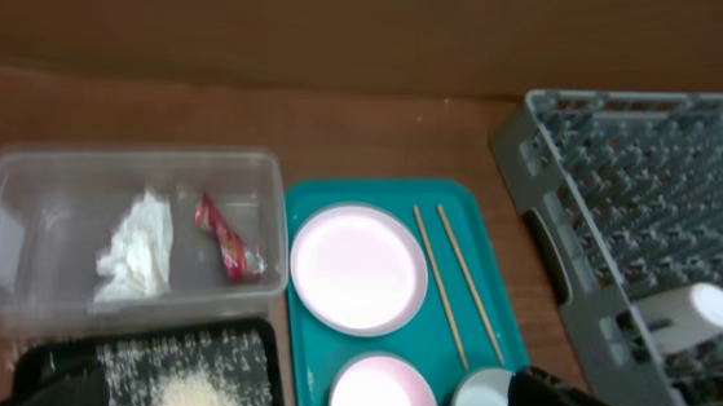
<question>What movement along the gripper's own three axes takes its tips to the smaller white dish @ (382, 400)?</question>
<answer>Go 8.3 cm right, 31.2 cm down and 27.9 cm forward.</answer>
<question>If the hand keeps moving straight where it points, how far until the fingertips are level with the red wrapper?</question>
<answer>Estimated 37.4 cm.</answer>
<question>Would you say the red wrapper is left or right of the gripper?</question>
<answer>Left, judging by the image.</answer>
